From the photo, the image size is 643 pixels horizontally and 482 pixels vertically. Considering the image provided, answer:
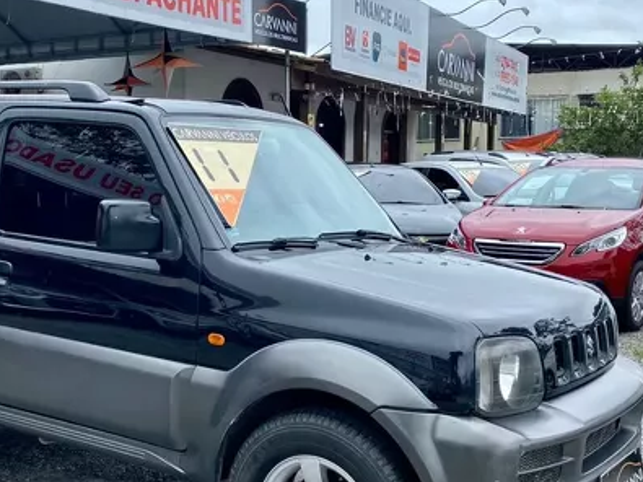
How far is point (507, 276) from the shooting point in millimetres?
3047

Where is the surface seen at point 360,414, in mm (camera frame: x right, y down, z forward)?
(116, 514, 2612)

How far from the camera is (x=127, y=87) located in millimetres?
3790

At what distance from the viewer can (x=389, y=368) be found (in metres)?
2.54

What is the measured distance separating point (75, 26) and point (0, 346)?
237cm

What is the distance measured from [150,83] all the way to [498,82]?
1569mm

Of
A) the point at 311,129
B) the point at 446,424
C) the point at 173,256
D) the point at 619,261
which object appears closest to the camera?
the point at 446,424

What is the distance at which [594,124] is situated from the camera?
3.12 metres

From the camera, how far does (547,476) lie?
2.59 meters

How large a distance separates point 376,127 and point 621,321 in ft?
4.01

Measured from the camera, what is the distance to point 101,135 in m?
3.27

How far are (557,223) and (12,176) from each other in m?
3.56

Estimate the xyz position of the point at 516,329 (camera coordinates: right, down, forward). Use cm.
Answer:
(56, 26, 263)

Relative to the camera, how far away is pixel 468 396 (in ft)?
8.13

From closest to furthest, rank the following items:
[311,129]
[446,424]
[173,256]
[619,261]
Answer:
1. [446,424]
2. [173,256]
3. [311,129]
4. [619,261]

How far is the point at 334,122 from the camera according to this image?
3.73 metres

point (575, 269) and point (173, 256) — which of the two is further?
point (575, 269)

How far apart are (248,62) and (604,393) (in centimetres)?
193

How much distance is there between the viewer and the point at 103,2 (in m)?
4.03

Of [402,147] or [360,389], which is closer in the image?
[360,389]

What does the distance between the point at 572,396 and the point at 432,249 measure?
0.82 meters

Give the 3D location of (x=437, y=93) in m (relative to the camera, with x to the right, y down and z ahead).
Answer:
(0.42, -0.54, 3.39)

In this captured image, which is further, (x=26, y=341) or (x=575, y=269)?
(x=575, y=269)
